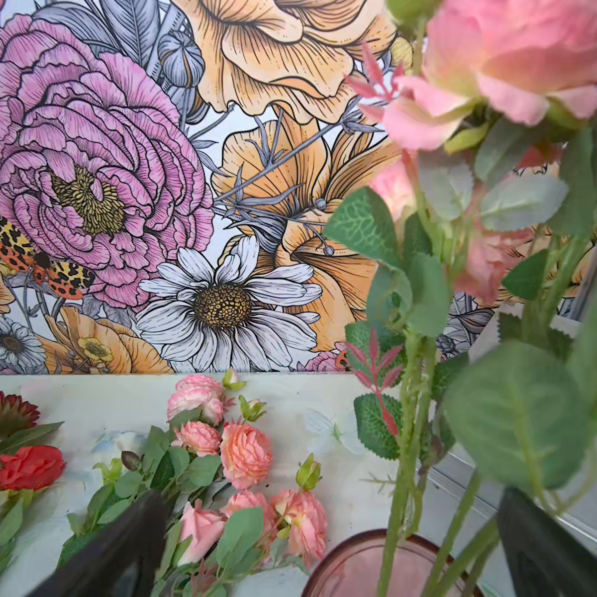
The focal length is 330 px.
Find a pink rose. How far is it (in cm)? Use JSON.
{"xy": [247, 446], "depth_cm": 40.8}
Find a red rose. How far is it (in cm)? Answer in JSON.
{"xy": [31, 469], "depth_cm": 42.6}
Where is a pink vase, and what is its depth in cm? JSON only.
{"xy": [346, 575], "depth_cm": 18.0}
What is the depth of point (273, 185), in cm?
44.6
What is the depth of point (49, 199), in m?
0.475
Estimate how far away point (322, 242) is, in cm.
48.5
